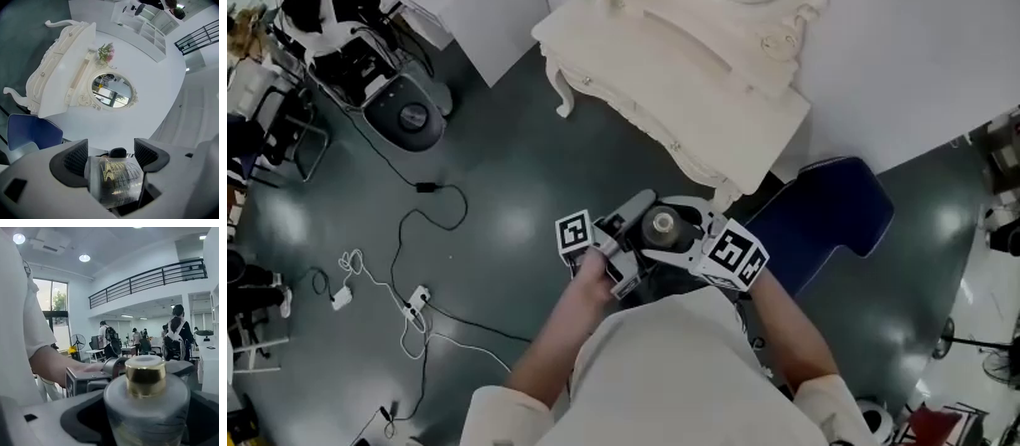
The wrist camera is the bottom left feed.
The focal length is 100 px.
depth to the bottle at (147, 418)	5 centimetres.
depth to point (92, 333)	632 centimetres.
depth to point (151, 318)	528 centimetres.
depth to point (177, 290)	263 centimetres.
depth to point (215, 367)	71 centimetres.
